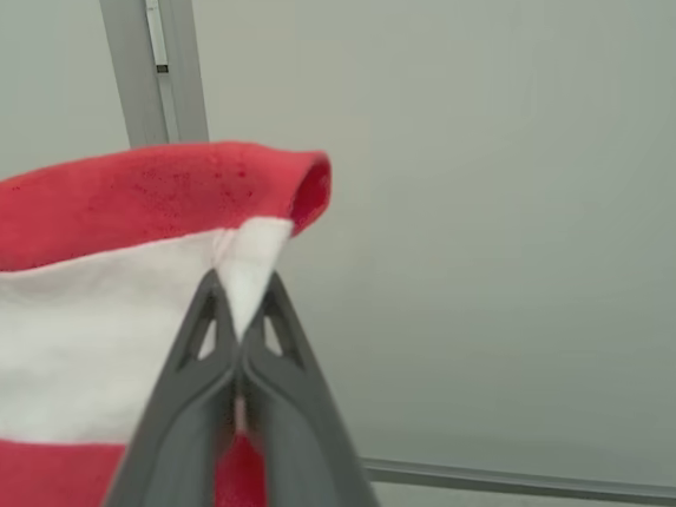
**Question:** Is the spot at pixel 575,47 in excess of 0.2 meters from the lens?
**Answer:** yep

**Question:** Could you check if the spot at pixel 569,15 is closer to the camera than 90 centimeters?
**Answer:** yep

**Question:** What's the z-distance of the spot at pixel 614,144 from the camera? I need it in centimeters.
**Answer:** 44.4 centimeters or so.

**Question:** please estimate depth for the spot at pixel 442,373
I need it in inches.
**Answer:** Its depth is about 22.9 inches.

